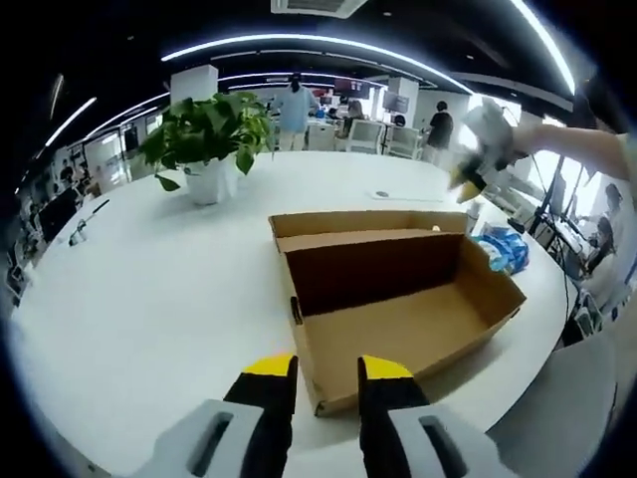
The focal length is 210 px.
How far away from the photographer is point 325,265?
243 millimetres

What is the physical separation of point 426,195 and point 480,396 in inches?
25.12

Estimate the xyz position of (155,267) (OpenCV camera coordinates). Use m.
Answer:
(-0.321, 0.014, 0.293)

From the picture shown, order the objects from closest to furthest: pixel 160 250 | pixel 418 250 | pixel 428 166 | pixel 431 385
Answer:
pixel 431 385 < pixel 418 250 < pixel 160 250 < pixel 428 166

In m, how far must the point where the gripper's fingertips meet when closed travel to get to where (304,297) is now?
0.137

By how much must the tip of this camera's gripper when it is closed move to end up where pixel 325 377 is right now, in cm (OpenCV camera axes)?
(0.0, 7.5, 7.4)

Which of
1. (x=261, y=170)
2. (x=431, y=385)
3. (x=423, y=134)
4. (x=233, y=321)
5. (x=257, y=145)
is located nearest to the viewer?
(x=431, y=385)

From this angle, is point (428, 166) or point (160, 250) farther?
point (428, 166)

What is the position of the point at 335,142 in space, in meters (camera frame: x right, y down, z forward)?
(0.109, -1.700, 2.709)

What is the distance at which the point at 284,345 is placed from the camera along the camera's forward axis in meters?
0.228

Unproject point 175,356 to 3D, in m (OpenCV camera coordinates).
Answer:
(-0.189, 0.119, 0.189)

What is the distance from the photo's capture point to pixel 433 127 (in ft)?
8.170

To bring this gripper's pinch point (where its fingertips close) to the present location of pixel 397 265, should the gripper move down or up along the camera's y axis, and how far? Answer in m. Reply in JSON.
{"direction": "up", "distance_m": 0.043}

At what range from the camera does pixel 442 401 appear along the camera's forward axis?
17.7cm

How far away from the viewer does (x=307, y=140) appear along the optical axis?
2.669 m

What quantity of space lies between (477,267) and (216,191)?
58.6 centimetres

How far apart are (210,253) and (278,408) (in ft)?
1.123

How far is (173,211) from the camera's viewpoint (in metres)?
0.447

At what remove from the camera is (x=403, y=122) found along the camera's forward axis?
2.567m

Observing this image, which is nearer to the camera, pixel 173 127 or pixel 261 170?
pixel 173 127

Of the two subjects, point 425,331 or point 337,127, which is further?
point 337,127

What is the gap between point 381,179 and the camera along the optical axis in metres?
0.708

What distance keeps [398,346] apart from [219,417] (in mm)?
228

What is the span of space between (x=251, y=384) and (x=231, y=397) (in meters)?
0.012

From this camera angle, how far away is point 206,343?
0.698ft

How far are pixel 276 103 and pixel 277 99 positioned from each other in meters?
0.059

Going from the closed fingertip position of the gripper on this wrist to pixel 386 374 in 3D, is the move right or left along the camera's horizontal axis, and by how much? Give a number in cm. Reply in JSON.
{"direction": "right", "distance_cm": 3.0}
